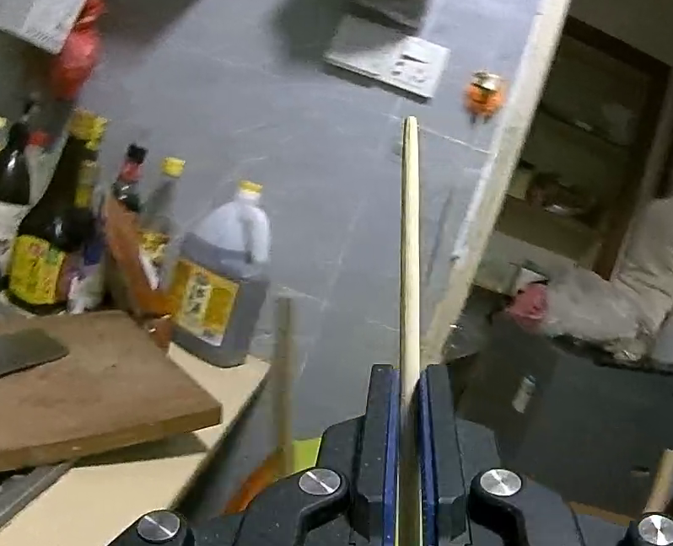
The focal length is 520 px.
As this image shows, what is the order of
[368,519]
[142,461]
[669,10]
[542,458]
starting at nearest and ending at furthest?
[368,519] < [142,461] < [542,458] < [669,10]

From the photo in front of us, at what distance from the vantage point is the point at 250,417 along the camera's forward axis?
80.5 cm

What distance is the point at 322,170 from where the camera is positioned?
762 mm

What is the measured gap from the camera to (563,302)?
1.286 meters

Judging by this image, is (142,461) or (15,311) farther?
(15,311)

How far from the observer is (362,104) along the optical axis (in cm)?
74.6

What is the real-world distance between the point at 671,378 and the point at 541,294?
46.7 cm

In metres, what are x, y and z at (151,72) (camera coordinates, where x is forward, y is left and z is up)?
(0.765, 0.311, 0.321)

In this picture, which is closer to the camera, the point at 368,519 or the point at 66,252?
the point at 368,519

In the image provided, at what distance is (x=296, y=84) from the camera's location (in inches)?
29.53

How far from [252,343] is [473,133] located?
1.533 feet

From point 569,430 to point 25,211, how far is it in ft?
3.983

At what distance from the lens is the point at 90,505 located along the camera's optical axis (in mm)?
335

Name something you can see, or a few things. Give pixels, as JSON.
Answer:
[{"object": "chopstick", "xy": [409, 269]}]

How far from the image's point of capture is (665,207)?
5.090 feet

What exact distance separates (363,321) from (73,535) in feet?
1.809

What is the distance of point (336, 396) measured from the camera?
80.1 cm

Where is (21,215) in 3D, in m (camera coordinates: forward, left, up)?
(0.604, 0.429, 0.071)
